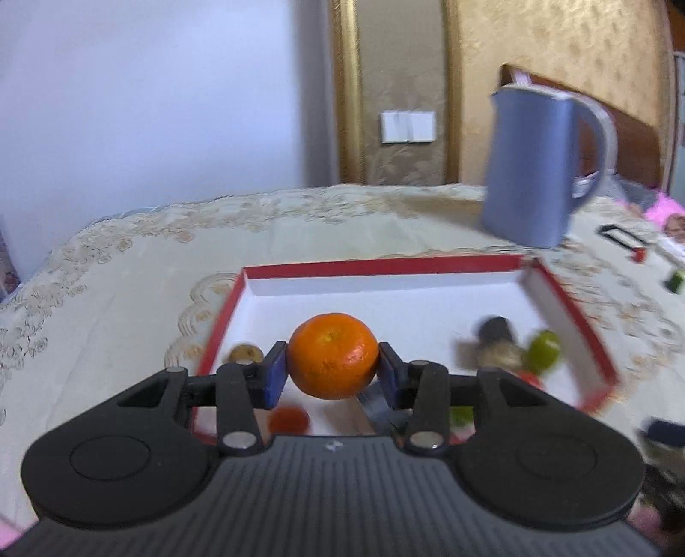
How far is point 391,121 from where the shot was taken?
80.1 centimetres

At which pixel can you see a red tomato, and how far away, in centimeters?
(287, 419), 17.7 centimeters

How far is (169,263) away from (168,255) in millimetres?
28

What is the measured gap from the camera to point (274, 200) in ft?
1.88

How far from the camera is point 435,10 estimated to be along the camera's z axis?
666 mm

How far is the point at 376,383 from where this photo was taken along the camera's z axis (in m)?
0.18

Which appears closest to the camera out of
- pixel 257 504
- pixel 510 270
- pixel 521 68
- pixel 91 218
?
pixel 257 504

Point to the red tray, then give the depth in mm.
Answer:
[569,308], 238 mm

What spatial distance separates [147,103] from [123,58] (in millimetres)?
173

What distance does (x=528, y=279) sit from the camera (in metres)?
0.30

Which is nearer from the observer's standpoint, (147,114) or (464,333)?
(464,333)

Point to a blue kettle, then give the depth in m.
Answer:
(531, 171), 0.356 m

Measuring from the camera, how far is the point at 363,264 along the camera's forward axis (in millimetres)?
310

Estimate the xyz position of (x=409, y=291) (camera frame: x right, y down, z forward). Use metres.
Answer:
(0.073, 0.020, 0.312)

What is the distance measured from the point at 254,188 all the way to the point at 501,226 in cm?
68.8

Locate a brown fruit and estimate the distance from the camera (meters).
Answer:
[244, 352], 0.223 meters

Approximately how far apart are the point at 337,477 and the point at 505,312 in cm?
28.2

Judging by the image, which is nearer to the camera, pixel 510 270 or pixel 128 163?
pixel 510 270

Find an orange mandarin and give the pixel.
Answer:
[333, 355]

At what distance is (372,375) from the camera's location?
0.13m

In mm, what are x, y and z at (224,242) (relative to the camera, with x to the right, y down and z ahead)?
(-159, -41, 438)

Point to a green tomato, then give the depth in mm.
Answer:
[543, 349], 202 mm

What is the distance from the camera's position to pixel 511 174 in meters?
0.38
